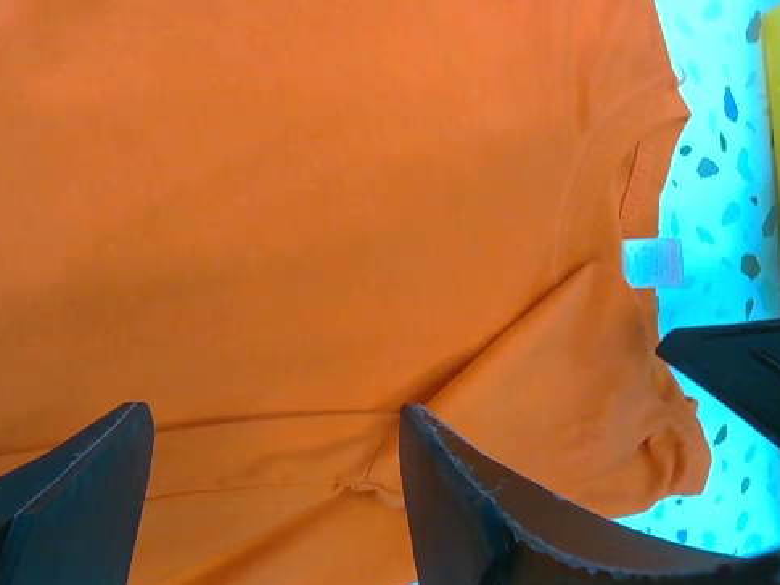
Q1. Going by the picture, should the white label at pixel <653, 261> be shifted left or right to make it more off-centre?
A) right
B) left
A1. A

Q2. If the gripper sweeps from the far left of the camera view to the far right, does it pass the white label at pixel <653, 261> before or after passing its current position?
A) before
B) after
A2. B

